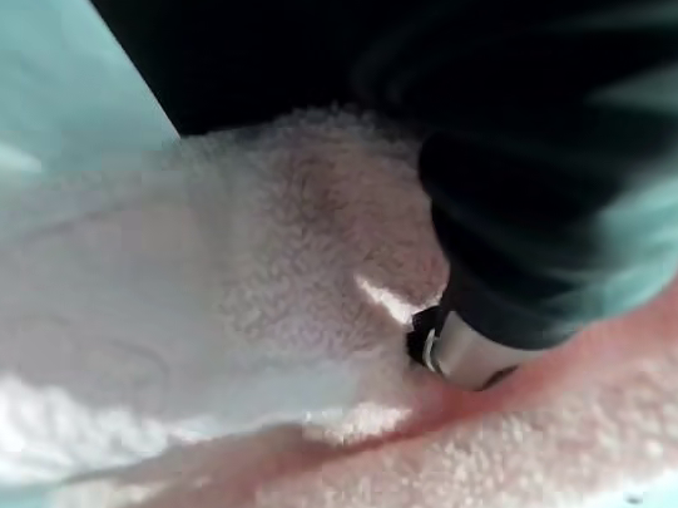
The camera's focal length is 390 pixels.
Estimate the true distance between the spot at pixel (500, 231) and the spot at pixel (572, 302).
0.9 in.
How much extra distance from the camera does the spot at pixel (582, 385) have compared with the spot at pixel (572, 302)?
1.2 in.
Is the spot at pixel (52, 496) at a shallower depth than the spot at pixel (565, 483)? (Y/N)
N.
